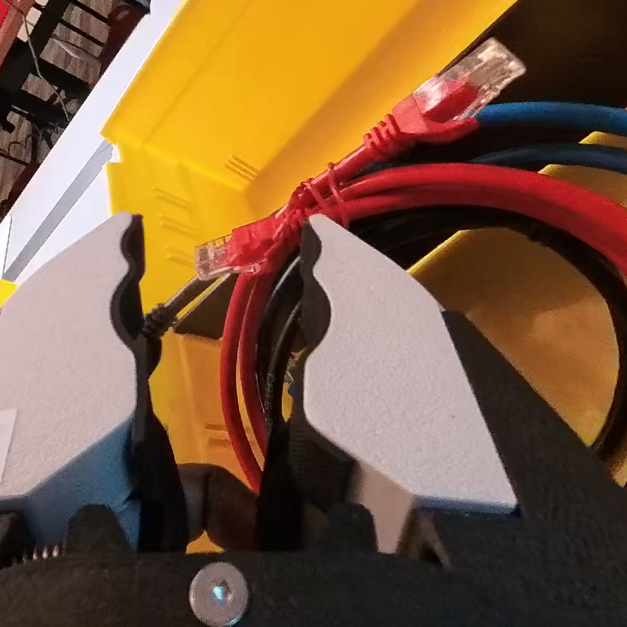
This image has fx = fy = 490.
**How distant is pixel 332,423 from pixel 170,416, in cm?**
11.5

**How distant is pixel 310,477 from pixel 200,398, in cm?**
11.9

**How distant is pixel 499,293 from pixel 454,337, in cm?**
12.0

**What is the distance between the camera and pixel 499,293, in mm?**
204

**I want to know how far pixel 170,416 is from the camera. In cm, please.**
17.4

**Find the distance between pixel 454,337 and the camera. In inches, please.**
3.7

